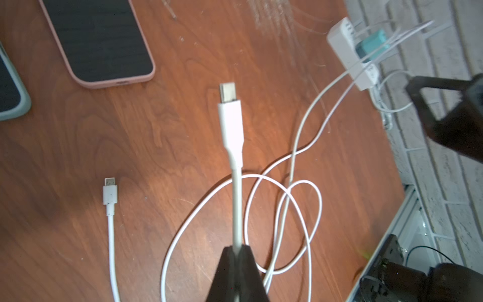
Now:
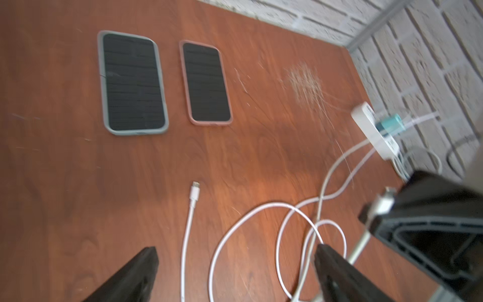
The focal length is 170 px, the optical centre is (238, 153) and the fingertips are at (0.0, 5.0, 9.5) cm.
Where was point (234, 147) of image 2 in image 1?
[168, 113]
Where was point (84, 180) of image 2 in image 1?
out of view
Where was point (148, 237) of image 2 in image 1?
[50, 281]
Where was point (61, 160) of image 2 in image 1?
out of view
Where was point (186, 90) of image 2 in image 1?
[51, 26]
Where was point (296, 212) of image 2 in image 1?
[265, 180]
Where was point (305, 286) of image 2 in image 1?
[280, 254]
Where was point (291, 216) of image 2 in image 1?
[259, 186]
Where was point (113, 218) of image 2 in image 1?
out of view
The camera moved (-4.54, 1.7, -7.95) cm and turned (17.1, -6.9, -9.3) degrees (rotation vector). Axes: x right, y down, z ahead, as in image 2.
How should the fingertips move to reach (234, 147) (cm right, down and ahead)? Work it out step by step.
Same point in image 1: (168, 113)
Lens distortion: small
With the camera's turn undone = (168, 113) rotated by (-17.1, 6.9, 9.3) degrees = (196, 156)
Parallax in x = 196 − 234 = -38 px
Pixels from centre = 196 − 238 = -42 px
Depth = (focal length × move right − pixels from centre × move ahead) / parallax = (170 × (-4.54) − (-42) × (-7.95)) / (-38) = (-771.8 − 333.9) / (-38) = -1105.7 / (-38) = 29.1 cm
Right of the camera = (x − centre x) × depth / focal length = (234 − 238) × 29.1 / 170 = -0.7 cm
Down from the camera = (y − centre y) × depth / focal length = (147 − 153) × 29.1 / 170 = -1.0 cm
From the fingertips = (right, down, depth) − fingertips = (-0.7, -1.0, 29.1) − (0.0, 5.0, 9.5) = (-0.7, -6.0, 19.6) cm
Between the fingers? no
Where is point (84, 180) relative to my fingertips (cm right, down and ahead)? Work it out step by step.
Same point in image 1: out of view, so can't triangulate
Estimated depth ≈ 19.3 cm
Right of the camera ≈ -17.6 cm
Down from the camera ≈ 2.8 cm
From the fingertips = (right, down, depth) − fingertips = (-17.6, 2.8, 19.3) − (0.0, 5.0, 9.5) = (-17.6, -2.2, 9.8) cm
Between the fingers? no
